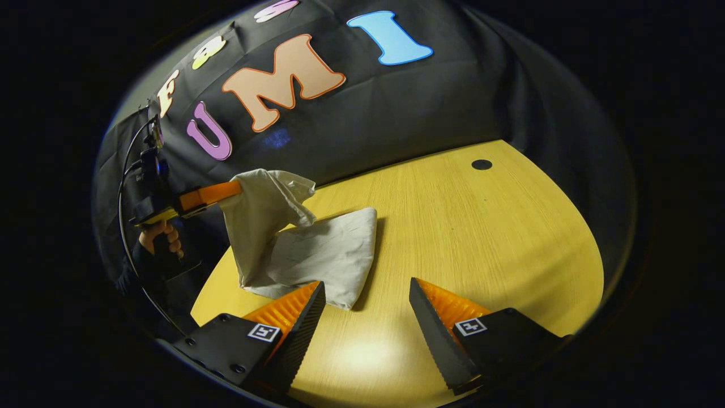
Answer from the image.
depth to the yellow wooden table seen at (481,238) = 10.3in
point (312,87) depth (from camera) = 16.2in
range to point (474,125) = 18.1in
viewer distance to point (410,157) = 23.2in
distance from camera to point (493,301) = 6.6in
